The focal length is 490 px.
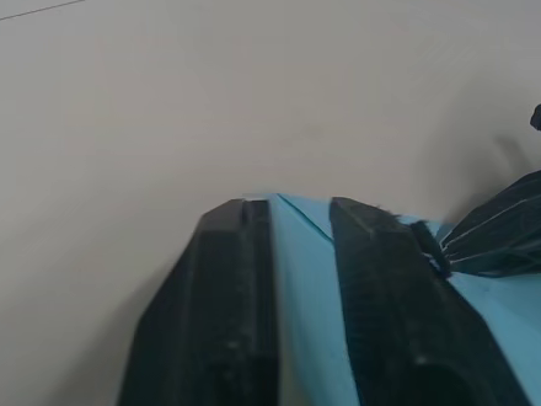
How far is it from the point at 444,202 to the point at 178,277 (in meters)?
0.141

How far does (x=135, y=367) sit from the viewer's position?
61 millimetres

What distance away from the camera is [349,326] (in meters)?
0.072

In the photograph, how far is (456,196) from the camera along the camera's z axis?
0.190m

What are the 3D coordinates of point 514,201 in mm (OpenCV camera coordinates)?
(77, -1, 155)

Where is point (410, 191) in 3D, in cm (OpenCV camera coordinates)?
(5.2, -0.5, 18.2)

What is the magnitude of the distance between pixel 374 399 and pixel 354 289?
15 millimetres

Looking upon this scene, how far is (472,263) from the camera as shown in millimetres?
153

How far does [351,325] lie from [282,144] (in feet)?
0.364

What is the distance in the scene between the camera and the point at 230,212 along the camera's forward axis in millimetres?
81

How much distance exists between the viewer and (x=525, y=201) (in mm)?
154

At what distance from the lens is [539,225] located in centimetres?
14.7

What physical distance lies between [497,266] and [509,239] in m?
0.011

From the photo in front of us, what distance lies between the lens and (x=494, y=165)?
21.1 cm

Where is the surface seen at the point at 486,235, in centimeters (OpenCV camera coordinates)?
(6.7, 1.0, 15.2)

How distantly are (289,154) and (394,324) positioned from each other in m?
0.114

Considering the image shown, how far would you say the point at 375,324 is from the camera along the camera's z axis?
0.066 m
